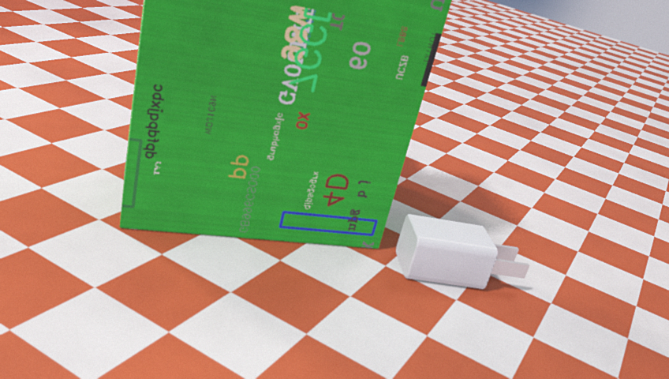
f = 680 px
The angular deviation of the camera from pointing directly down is 66 degrees.
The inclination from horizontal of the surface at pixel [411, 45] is 90 degrees.
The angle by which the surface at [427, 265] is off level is 90 degrees.
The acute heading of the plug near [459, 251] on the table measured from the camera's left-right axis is 6 degrees.
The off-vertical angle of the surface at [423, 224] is 90 degrees.
